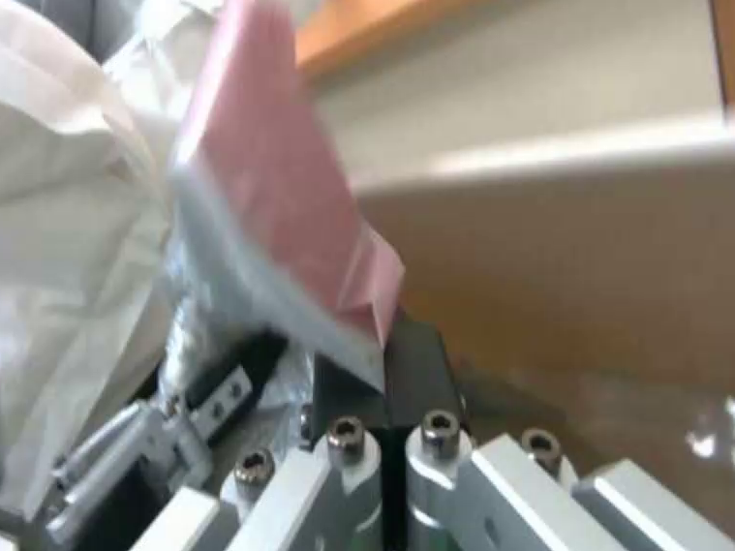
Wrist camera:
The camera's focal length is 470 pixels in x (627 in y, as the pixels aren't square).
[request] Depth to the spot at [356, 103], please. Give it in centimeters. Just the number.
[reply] 39.9
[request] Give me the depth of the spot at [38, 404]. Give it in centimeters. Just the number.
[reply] 35.4
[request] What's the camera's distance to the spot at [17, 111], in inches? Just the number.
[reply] 11.9
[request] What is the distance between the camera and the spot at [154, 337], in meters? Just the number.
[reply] 0.425
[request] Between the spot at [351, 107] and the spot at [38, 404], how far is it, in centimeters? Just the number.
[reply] 31.1
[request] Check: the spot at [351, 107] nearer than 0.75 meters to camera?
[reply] Yes.
